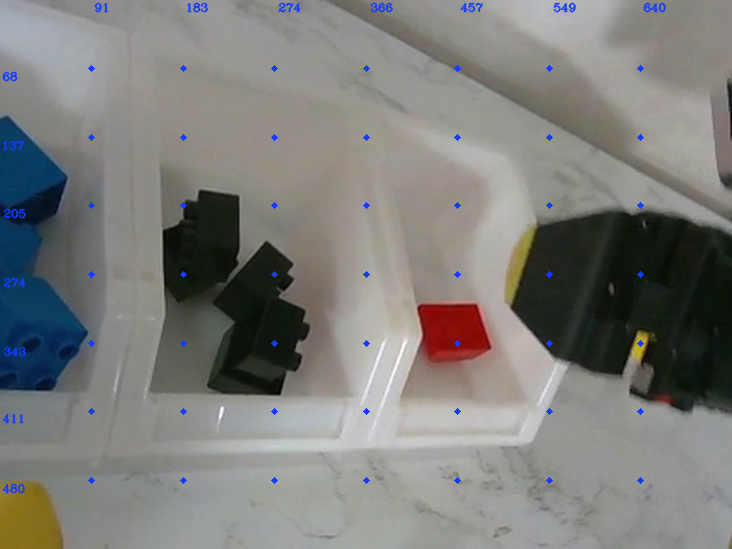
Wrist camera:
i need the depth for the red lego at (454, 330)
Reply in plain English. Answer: In camera coordinates, the red lego at (454, 330) has a depth of 40.7 centimetres.
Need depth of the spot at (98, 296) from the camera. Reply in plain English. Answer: The camera sees the spot at (98, 296) at a depth of 25.4 centimetres.
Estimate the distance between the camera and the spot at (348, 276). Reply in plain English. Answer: The range from the camera to the spot at (348, 276) is 34.1 centimetres.
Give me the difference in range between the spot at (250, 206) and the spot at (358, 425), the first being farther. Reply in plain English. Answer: Relative to the camera, the spot at (250, 206) is deeper than the spot at (358, 425) by 7.3 centimetres.
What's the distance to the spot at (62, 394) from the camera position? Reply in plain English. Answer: The distance from the camera to the spot at (62, 394) comes out to 25.1 centimetres.
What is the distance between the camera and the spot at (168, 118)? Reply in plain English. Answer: The spot at (168, 118) lies at roughly 33.4 centimetres from the camera.
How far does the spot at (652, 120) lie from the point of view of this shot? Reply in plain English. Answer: The spot at (652, 120) is at a depth of 67.1 centimetres.
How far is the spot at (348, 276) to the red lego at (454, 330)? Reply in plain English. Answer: The real-world distance between the spot at (348, 276) and the red lego at (454, 330) is approximately 9.7 centimetres.
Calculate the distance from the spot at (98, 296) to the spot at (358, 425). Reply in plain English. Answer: The estimated distance from the spot at (358, 425) to the spot at (98, 296) is 13.4 centimetres.
